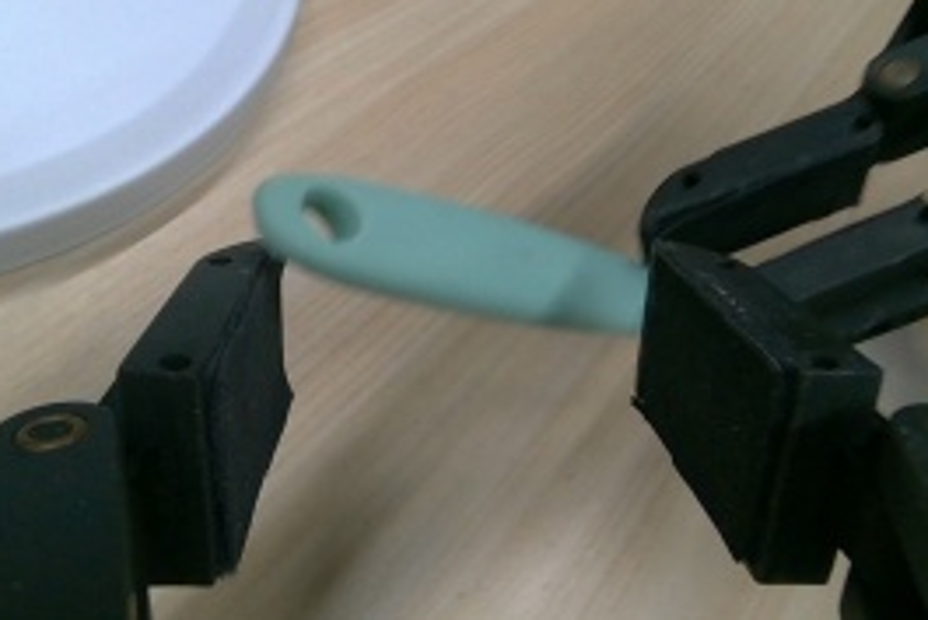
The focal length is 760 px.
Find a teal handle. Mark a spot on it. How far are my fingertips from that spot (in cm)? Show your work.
Where the fingertips would meet: pixel (484, 315), depth ≈ 11.2 cm
Teal handle: pixel (439, 253), depth ≈ 9.6 cm
Forward = object depth − fingertip depth = 9.6 − 11.2 = -1.6 cm
Right of the fingertips ≈ -0.7 cm
Down from the fingertips ≈ -0.8 cm
Straight-line distance = √(forward² + right² + down²) = √((-1.6)² + (-0.7)² + (-0.8)²) = 1.9 cm
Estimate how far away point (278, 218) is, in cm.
9.3
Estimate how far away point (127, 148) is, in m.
0.147
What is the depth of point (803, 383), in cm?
6.9
